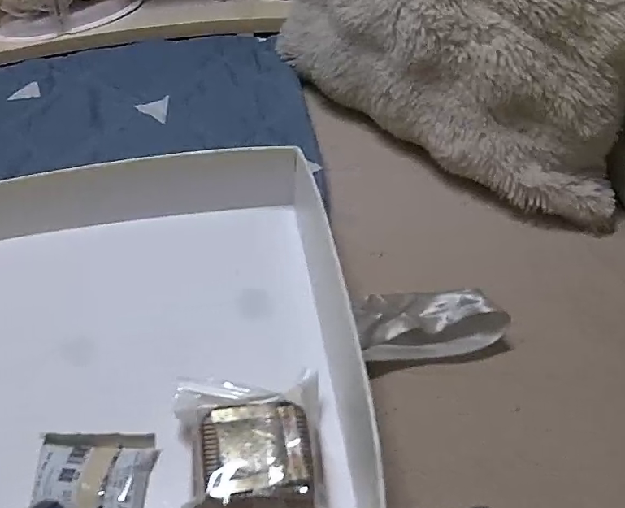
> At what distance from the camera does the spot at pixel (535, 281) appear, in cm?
43.3 centimetres
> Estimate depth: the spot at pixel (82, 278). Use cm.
39.0 centimetres
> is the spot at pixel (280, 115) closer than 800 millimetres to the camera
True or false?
True
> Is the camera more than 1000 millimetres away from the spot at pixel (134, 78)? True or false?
False
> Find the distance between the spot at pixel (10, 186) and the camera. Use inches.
15.5 inches
